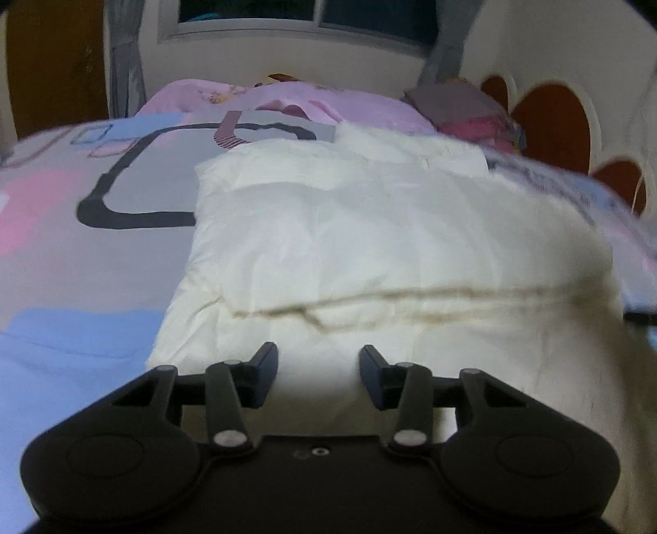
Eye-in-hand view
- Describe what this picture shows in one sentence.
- A black two-fingered gripper points at a folded cream padded item lying on a bed with a patterned sheet, with a window and grey curtains behind.
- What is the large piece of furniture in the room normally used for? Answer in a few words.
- Sleeping or resting
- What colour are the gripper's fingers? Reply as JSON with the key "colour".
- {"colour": "black"}
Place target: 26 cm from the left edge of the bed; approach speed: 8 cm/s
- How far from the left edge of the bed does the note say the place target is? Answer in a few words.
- 26 cm
- Give the depth of the cream padded garment near (370,230) relative to the camera. (Unit: centimetres) Round it.
- Somewhere near 18 centimeters.
